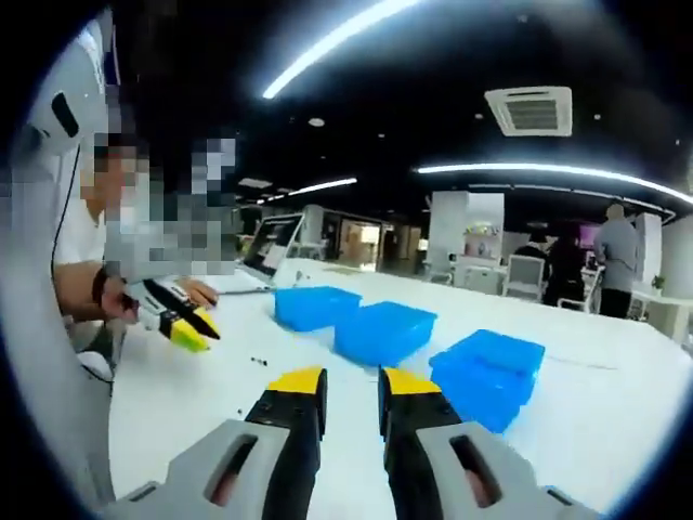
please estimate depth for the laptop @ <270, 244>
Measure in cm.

about 77 cm

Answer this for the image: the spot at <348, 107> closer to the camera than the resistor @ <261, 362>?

no

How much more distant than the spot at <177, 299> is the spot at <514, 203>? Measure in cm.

about 358 cm

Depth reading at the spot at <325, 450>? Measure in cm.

about 14 cm

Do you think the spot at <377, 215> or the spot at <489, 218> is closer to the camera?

the spot at <489, 218>

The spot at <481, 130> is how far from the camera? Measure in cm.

about 224 cm

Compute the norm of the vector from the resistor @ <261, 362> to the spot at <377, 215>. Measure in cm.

about 459 cm

